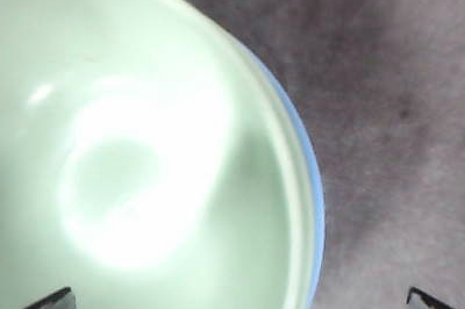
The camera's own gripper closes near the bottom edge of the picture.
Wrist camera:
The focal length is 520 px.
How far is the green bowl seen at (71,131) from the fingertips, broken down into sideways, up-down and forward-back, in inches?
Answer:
2.6 inches left / 1.0 inches up / 3.2 inches forward.
